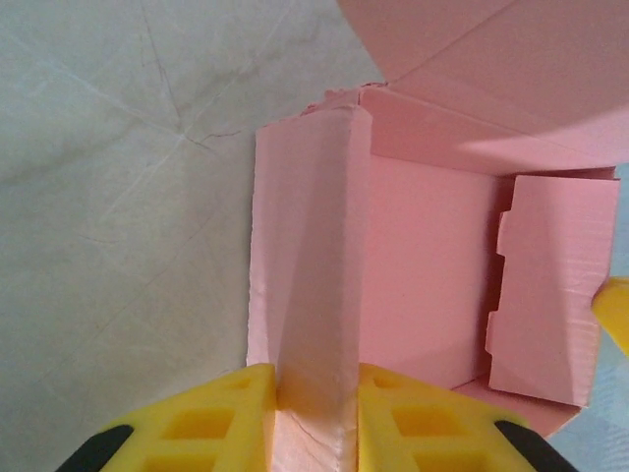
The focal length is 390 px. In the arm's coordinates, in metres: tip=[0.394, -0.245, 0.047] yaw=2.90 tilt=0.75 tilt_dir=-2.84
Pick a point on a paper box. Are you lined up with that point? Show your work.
Paper box: pixel (435, 204)
Where the gripper would land if it went straight down: (256, 351)
Gap right in the image ≈ 0.078 m
Gap up in the image ≈ 0.042 m
Image right, in the arm's axes = (cos(yaw), sin(yaw)) = (cos(2.90), sin(2.90)) = (-0.971, 0.239)
Image up, in the arm's axes = (-sin(yaw), cos(yaw)) = (-0.239, -0.971)
Move = gap right · image right + gap up · image up = 0.078 · (-0.971, 0.239) + 0.042 · (-0.239, -0.971) = (-0.086, -0.022) m
Target = tip + move = (0.394, -0.245) + (-0.086, -0.022) = (0.308, -0.267) m
Length of the move = √((-0.086)² + (-0.022)²) = 0.089 m
Lined up (within 0.02 m)? 0.089 ≥ 0.02, so no
